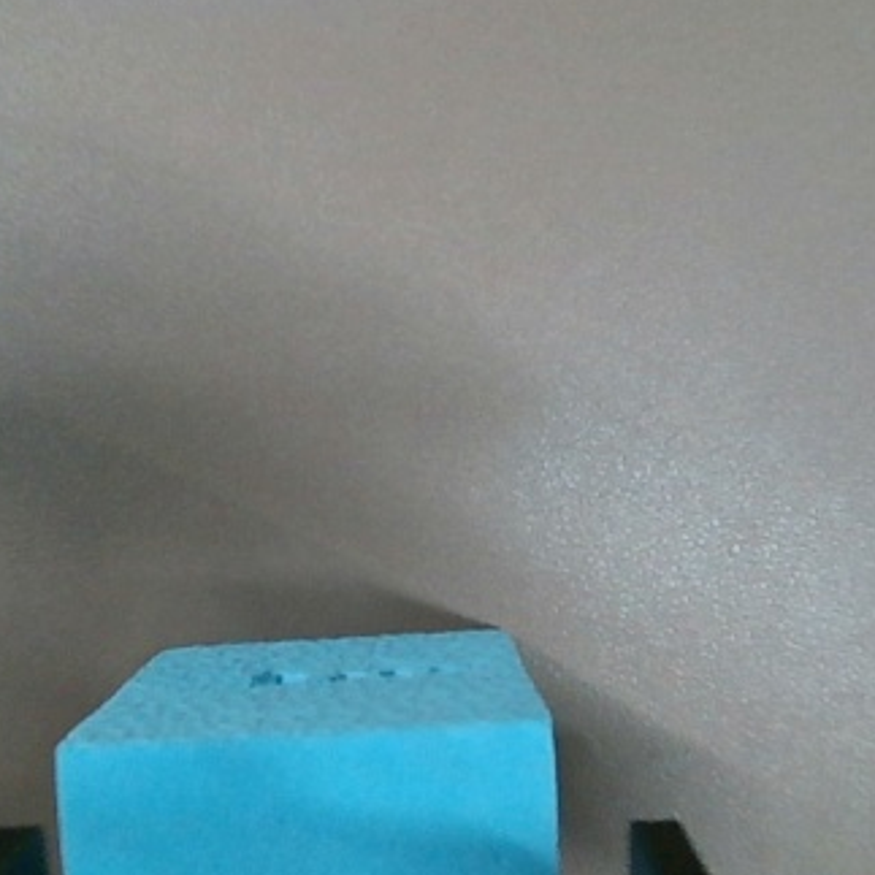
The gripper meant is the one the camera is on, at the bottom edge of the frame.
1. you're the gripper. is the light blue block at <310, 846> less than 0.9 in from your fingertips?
No
